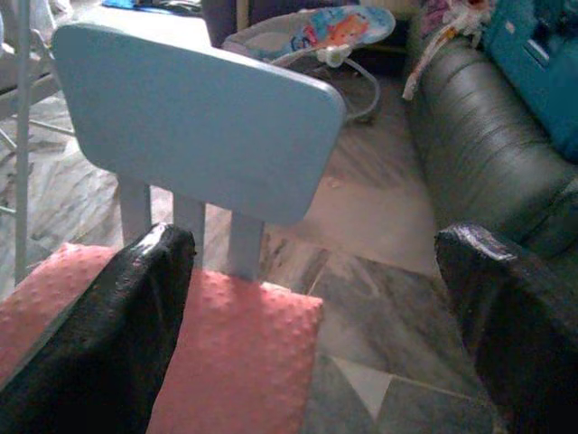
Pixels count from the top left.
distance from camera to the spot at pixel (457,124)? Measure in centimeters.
Around 90.5 cm.

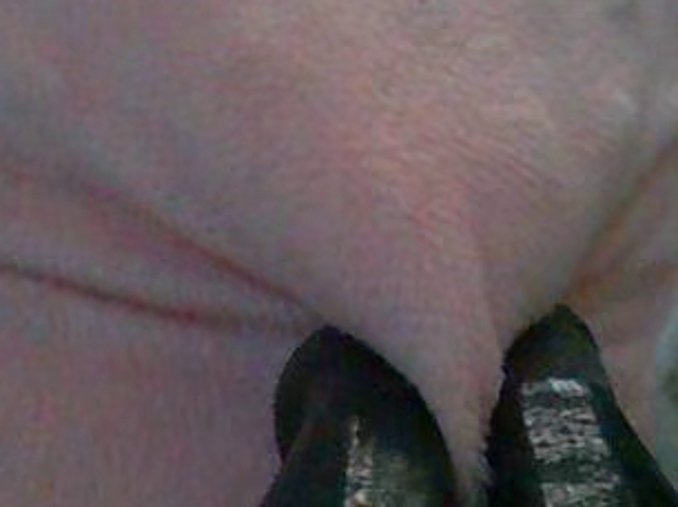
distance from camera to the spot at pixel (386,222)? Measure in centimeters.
Around 7.7 cm.

